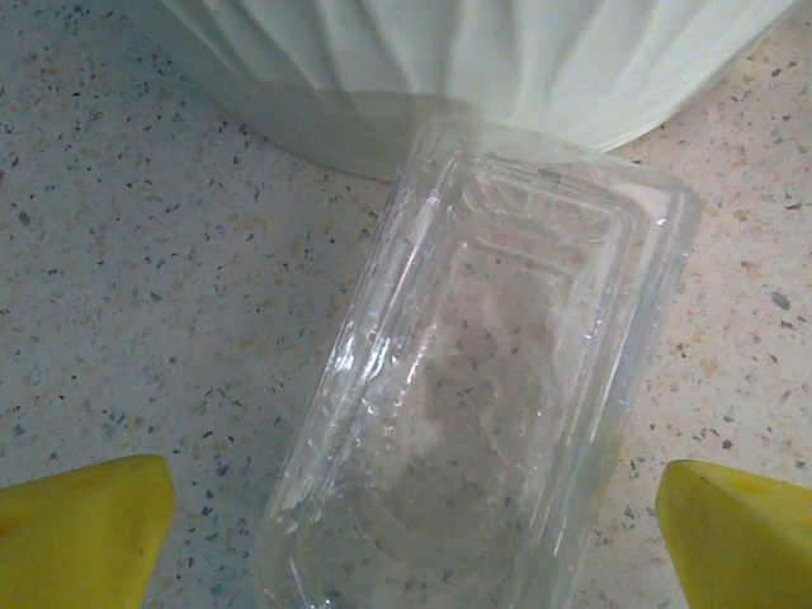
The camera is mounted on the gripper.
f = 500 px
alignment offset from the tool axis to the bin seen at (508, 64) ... Right 1.6 centimetres, up 7.1 centimetres.
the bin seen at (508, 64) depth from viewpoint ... 8.3 centimetres.
